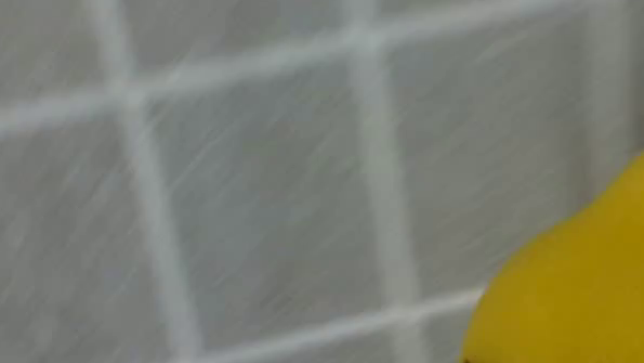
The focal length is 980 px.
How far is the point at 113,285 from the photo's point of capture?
6.85 inches

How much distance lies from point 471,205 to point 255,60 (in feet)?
0.151

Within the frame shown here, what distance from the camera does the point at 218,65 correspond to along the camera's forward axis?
0.540ft

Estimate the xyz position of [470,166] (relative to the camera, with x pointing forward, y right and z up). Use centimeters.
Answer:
(17.3, 2.6, 0.3)

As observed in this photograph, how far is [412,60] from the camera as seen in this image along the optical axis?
0.167m

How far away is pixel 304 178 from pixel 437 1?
0.038m

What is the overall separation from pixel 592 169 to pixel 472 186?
22 mm

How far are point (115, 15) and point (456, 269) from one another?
0.242 feet

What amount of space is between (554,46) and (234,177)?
59 mm

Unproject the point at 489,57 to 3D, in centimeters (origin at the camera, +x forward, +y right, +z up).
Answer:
(16.8, 2.9, 2.1)

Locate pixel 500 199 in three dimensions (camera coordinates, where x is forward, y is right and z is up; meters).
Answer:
(0.175, 0.032, -0.003)

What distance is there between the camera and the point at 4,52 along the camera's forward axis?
0.530 ft

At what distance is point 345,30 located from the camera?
16.4cm

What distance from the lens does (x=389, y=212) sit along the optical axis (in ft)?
0.571

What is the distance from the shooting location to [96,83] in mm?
164

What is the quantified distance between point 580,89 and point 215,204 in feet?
0.219

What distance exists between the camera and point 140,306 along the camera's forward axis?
0.175 m

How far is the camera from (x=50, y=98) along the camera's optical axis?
0.539 ft
